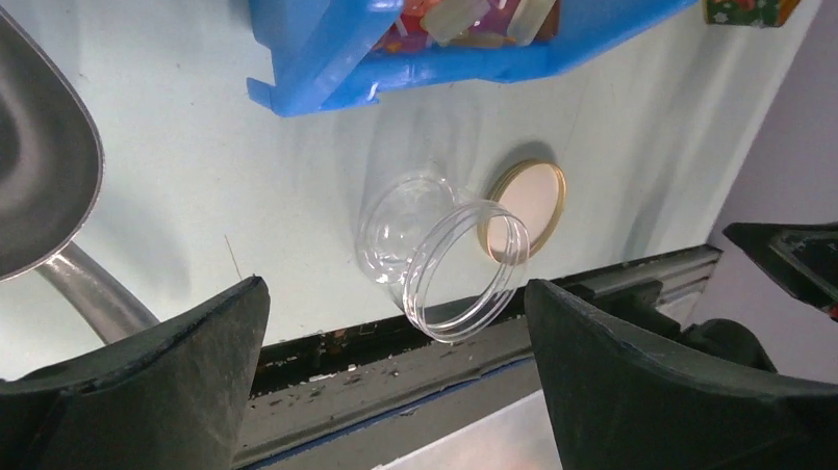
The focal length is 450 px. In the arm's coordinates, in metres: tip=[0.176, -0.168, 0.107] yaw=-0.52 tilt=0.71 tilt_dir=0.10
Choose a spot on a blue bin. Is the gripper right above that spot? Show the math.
Blue bin: pixel (321, 23)
Spot straight below the gripper: (275, 190)
Offset right in the picture: about -0.010 m (measured parallel to the ground, though from here the point appears right of the landing spot)
Offset up in the picture: about 0.080 m
Picture right, in the arm's axes = (cos(yaw), sin(yaw)) = (cos(-0.52), sin(-0.52)) = (0.868, -0.497)
Picture up, in the arm's axes = (-sin(yaw), cos(yaw)) = (0.497, 0.868)
Move = offset right * picture right + offset up * picture up = -0.010 * (0.868, -0.497) + 0.080 * (0.497, 0.868) = (0.031, 0.074) m
Goal = tip + move = (0.176, -0.168) + (0.031, 0.074) = (0.207, -0.094) m
Length of the move = sqrt(0.031^2 + 0.074^2) = 0.080 m
Lined up (within 0.02 m)? 0.080 >= 0.02, so no
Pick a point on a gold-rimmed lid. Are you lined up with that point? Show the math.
Gold-rimmed lid: pixel (530, 189)
Spot straight below the gripper: (275, 190)
Offset right in the picture: about 0.195 m
Offset up in the picture: about -0.045 m
Picture right, in the arm's axes = (cos(yaw), sin(yaw)) = (cos(-0.52), sin(-0.52)) = (0.868, -0.497)
Picture up, in the arm's axes = (-sin(yaw), cos(yaw)) = (0.497, 0.868)
Move = offset right * picture right + offset up * picture up = 0.195 * (0.868, -0.497) + (-0.045) * (0.497, 0.868) = (0.147, -0.136) m
Goal = tip + move = (0.176, -0.168) + (0.147, -0.136) = (0.323, -0.304) m
Length of the move = sqrt(0.147^2 + (-0.136)^2) = 0.200 m
Lined up (within 0.02 m)? 0.200 >= 0.02, so no
